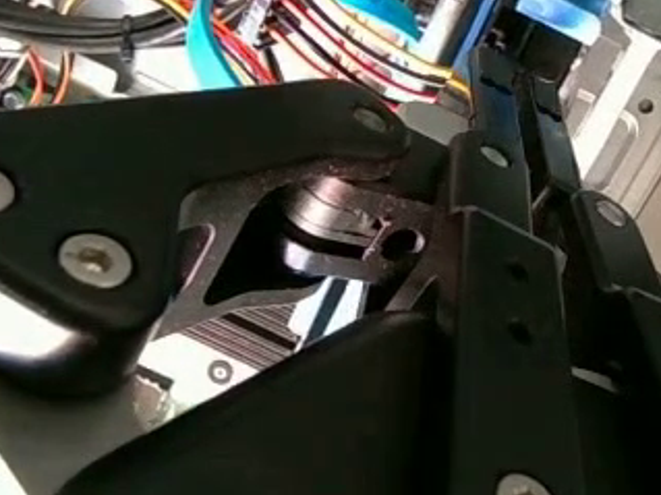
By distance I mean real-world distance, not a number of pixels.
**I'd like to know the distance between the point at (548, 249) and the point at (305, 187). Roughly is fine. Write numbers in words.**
Thirty-three millimetres.

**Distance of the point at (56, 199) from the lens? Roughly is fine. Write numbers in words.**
Eighty millimetres.

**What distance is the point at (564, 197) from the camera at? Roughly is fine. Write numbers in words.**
One hundred twenty-six millimetres.

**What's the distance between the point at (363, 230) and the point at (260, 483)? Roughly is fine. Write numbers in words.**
Fifty-four millimetres.

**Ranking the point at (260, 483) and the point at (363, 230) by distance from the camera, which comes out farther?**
The point at (363, 230).

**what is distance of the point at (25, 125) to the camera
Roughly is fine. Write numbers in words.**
Eighty-six millimetres.

